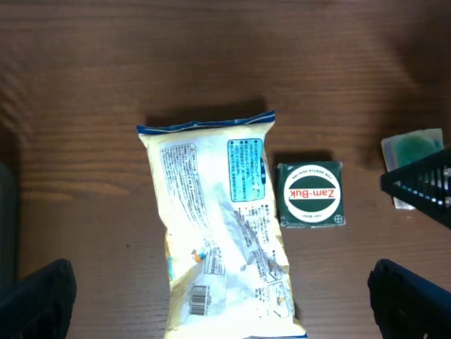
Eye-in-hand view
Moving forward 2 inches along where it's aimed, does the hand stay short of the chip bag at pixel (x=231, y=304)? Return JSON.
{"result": true}
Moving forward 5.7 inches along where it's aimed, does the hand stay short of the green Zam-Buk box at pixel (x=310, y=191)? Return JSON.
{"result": true}
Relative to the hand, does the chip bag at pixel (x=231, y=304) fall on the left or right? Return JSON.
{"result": "right"}
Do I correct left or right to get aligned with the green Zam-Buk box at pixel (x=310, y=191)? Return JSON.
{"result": "right"}
